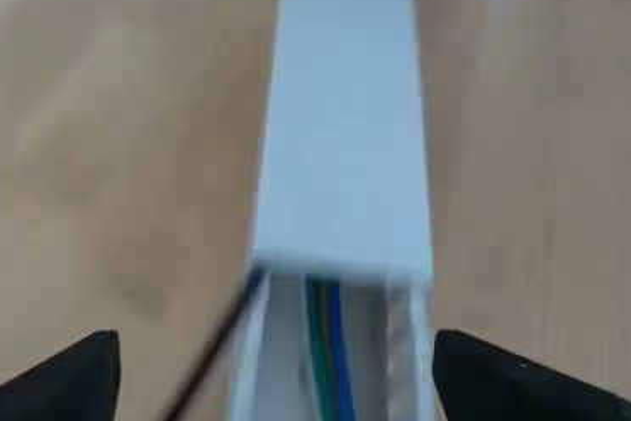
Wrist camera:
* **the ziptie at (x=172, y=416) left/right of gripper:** left
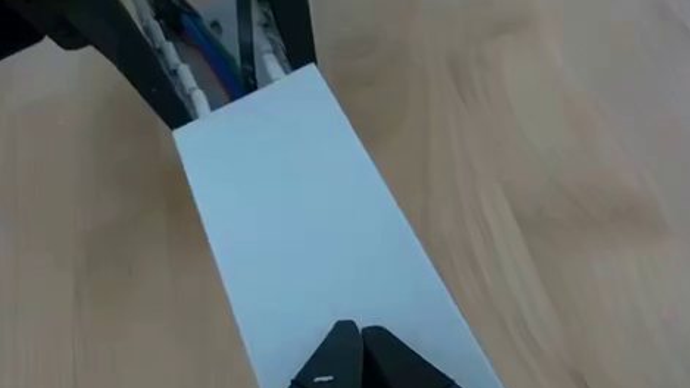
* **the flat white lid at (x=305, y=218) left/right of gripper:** left
